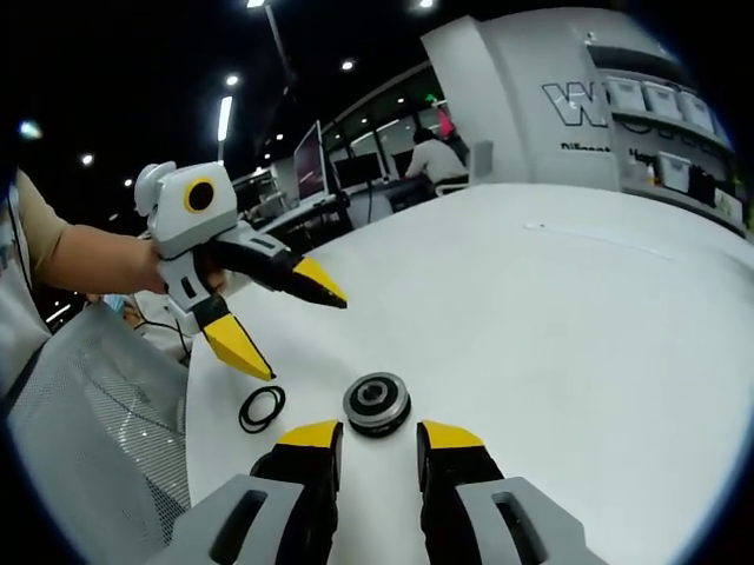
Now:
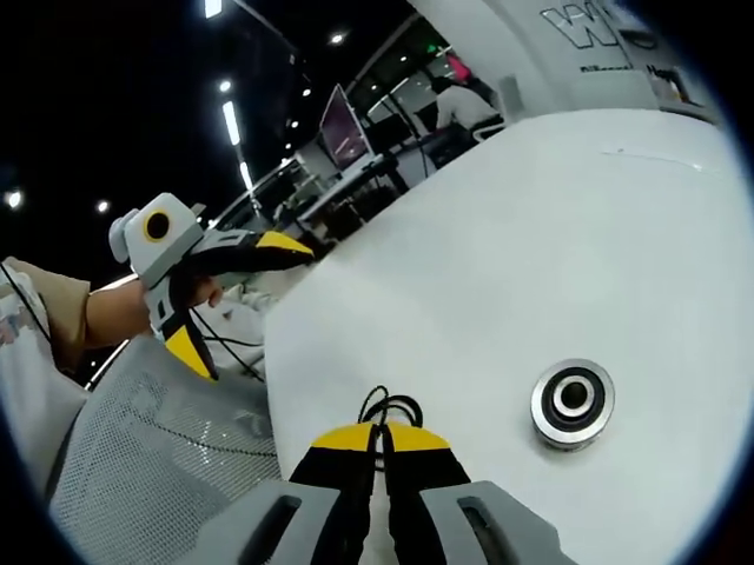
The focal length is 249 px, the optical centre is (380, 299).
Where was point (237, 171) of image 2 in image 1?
hidden
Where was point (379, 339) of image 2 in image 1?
[278, 344]
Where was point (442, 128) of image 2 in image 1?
[410, 177]
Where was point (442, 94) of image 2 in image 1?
[420, 145]
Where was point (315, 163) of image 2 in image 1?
[285, 180]
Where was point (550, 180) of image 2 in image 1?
[459, 245]
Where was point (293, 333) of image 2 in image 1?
hidden
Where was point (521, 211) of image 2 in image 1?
[419, 267]
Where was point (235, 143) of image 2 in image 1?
[220, 139]
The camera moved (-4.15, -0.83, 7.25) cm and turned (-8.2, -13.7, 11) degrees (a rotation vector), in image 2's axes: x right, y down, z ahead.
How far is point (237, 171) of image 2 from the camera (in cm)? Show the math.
Match in image 1: hidden, so can't triangulate
Estimated depth ≈ 337.5 cm
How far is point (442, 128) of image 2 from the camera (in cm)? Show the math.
Match in image 1: (410, 177)
Lens distortion: too large to triangulate
Estimated depth ≈ 168.4 cm
